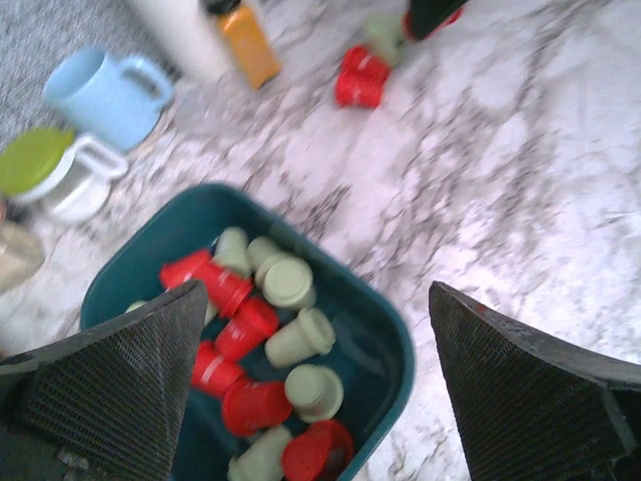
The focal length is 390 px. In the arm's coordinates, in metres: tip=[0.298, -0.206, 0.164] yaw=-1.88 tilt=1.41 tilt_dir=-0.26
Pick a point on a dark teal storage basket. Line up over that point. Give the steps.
Dark teal storage basket: at (373, 355)
Going straight down, the gripper lands at: (373, 371)
Offset right in the picture ≈ 0.000 m
Offset up in the picture ≈ 0.012 m
Picture right, in the arm's axes = (cos(yaw), sin(yaw)) = (cos(-1.88), sin(-1.88)) = (-0.304, -0.953)
Picture up, in the arm's axes = (-sin(yaw), cos(yaw)) = (0.953, -0.304)
Move = offset right × picture right + offset up × picture up = 0.000 × (-0.304, -0.953) + 0.012 × (0.953, -0.304) = (0.011, -0.004) m
New position = tip + move = (0.298, -0.206) + (0.011, -0.004) = (0.309, -0.210) m
Distance to move = √(0.011² + (-0.004)²) = 0.012 m
Lined up before moving (within 0.02 m)? 0.012 < 0.02, so yes
